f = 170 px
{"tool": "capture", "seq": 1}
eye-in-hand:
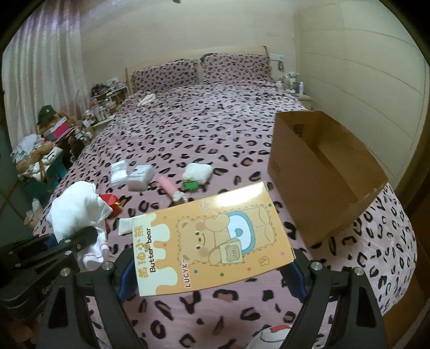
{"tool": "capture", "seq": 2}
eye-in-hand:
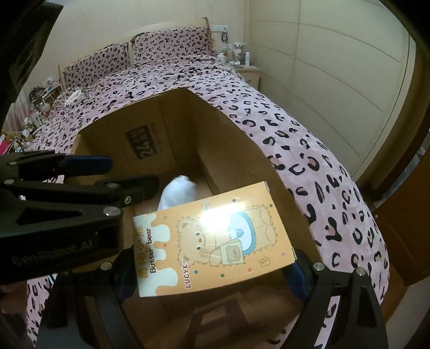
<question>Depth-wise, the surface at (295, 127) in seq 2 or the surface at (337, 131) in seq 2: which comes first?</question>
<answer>The surface at (295, 127) in seq 2</answer>
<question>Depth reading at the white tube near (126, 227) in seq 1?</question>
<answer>34.2 cm</answer>
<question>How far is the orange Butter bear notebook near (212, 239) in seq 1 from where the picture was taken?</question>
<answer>7.3 cm</answer>
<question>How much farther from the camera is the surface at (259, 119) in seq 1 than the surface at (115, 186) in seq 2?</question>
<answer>59.6 cm</answer>
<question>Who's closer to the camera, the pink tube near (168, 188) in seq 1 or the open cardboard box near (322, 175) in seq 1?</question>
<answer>The open cardboard box</answer>
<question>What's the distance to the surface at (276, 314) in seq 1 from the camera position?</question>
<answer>20.3 cm</answer>
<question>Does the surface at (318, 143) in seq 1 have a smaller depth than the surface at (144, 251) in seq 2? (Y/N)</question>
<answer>N</answer>
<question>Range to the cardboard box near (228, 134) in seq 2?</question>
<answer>14.5 cm</answer>
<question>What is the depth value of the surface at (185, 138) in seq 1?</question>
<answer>61.0 cm</answer>
